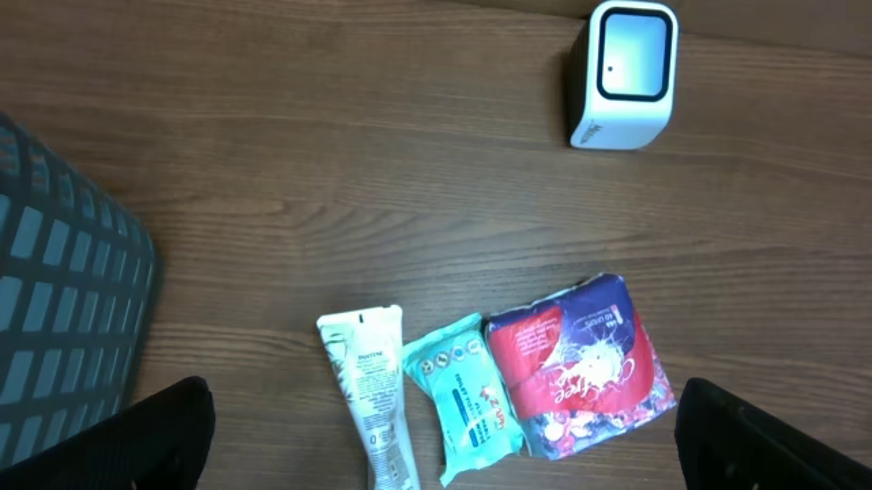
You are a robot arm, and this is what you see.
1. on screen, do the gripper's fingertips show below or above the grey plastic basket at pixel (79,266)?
below
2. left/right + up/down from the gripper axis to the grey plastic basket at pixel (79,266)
22cm left, then 6cm down
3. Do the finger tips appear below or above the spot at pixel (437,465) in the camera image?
above
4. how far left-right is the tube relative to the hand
7cm left
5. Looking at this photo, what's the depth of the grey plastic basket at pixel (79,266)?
about 27cm
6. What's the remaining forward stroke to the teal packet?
about 23cm
